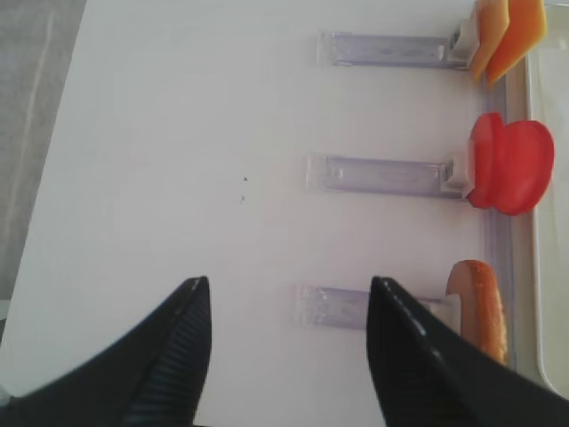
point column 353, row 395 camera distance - 37.5 centimeters.
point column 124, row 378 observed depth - 7.1 centimeters.
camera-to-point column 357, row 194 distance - 41.8 centimeters.
